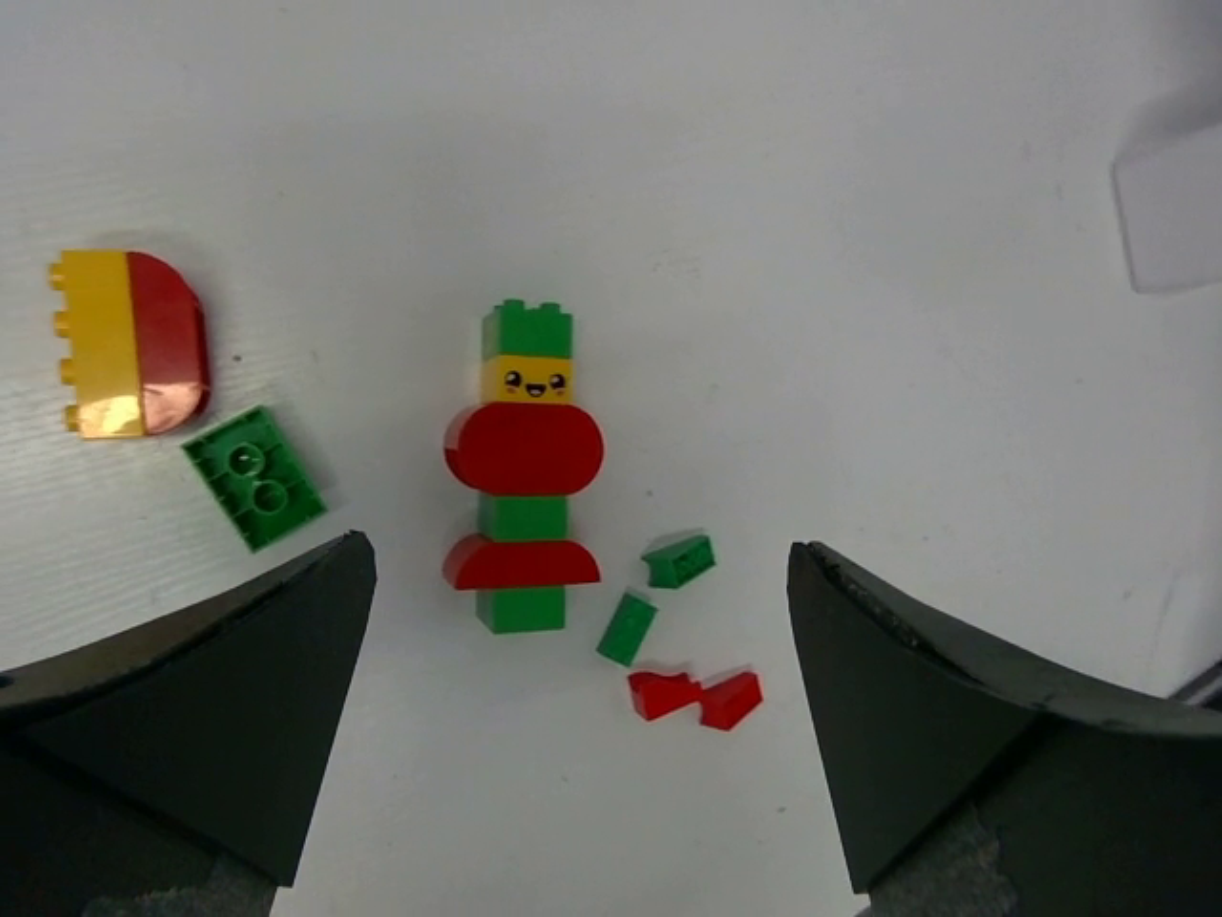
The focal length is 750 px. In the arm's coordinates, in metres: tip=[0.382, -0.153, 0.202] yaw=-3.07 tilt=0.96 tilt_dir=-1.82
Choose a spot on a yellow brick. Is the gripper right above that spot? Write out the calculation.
Yellow brick: pixel (96, 319)
Going straight down, the gripper lands at: (420, 504)
Offset right in the picture ≈ -0.114 m
Offset up in the picture ≈ 0.065 m
Picture right, in the arm's axes = (cos(yaw), sin(yaw)) = (cos(-3.07), sin(-3.07)) = (-0.997, -0.072)
Picture up, in the arm's axes = (-sin(yaw), cos(yaw)) = (0.072, -0.997)
Move = offset right · picture right + offset up · picture up = -0.114 · (-0.997, -0.072) + 0.065 · (0.072, -0.997) = (0.118, -0.057) m
Goal = tip + move = (0.382, -0.153) + (0.118, -0.057) = (0.500, -0.210) m
Distance to move = √(0.118² + (-0.057)²) = 0.131 m
Lined up (within 0.02 m)? 0.131 ≥ 0.02, so no
